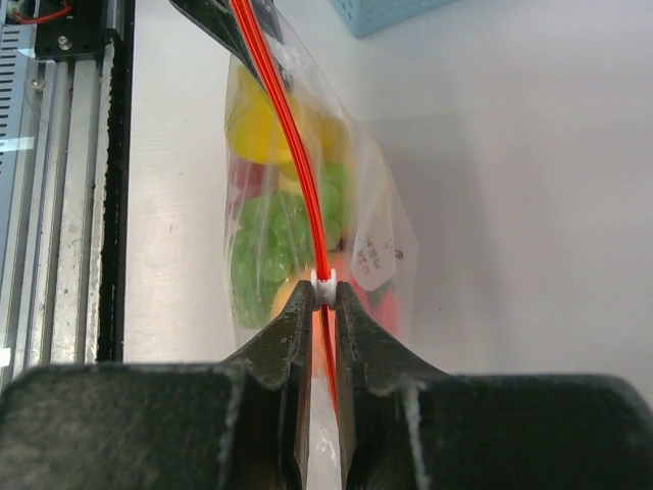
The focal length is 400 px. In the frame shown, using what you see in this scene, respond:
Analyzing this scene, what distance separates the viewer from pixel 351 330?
0.097 m

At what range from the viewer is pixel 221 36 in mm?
189

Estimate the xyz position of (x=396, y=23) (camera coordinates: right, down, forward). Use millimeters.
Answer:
(79, -261, 468)

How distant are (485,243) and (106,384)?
401 millimetres

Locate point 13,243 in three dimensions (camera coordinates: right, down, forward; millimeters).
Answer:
(-300, -1, 374)

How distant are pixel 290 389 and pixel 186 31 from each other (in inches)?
19.76

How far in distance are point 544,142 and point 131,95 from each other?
1.489 feet

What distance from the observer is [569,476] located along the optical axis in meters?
0.029

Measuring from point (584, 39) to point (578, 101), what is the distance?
9.1 cm

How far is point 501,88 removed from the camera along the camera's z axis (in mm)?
448

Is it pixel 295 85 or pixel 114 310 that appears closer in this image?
pixel 295 85

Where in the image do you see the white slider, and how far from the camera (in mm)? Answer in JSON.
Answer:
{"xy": [324, 287], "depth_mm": 144}

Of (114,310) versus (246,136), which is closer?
(246,136)

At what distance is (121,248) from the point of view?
1.246 ft

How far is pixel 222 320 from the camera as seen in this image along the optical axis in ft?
1.194

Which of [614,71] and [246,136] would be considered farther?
[614,71]

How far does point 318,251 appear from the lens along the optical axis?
5.81 inches

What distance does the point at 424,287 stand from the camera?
14.95 inches
